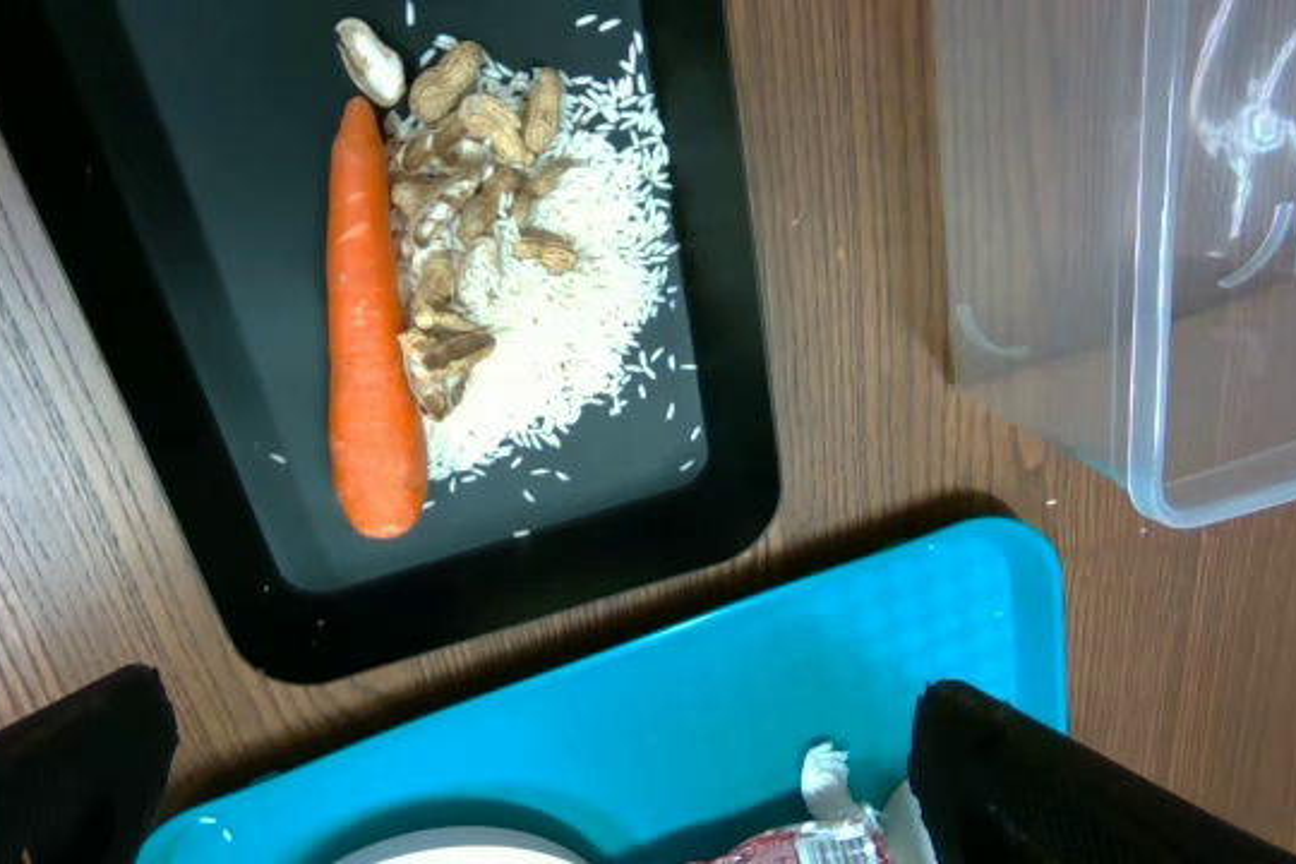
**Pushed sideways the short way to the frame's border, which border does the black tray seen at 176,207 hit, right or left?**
left

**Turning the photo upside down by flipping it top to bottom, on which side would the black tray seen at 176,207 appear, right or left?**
left

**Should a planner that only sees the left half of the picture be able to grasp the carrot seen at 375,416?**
yes

